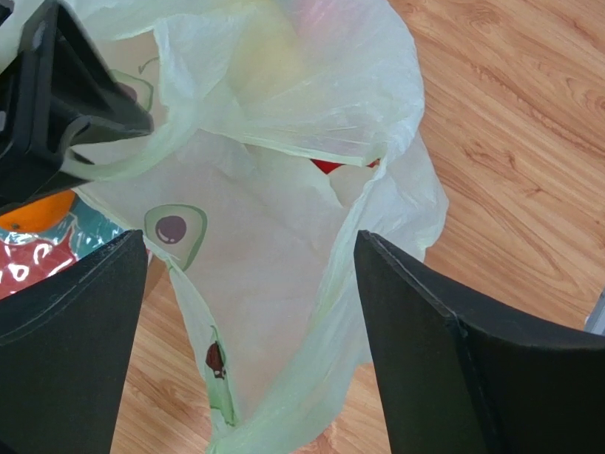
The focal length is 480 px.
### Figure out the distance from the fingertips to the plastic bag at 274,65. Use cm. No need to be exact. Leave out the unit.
24

